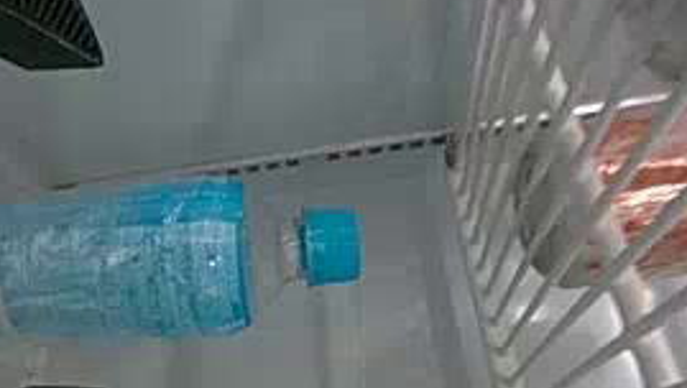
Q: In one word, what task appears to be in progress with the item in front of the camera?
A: Grasping
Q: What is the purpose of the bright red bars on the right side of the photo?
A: The bars on the right side are white rather than bright red, and they appear to form part of a rack or basket.
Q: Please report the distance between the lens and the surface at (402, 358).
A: 13.9 inches
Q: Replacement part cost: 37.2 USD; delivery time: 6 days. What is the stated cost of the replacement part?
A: The stated cost of the replacement part is 37.2 USD.
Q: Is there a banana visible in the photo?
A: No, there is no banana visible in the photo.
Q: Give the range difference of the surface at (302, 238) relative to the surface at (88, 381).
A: -5.3 inches
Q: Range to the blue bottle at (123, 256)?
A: 7.5 inches
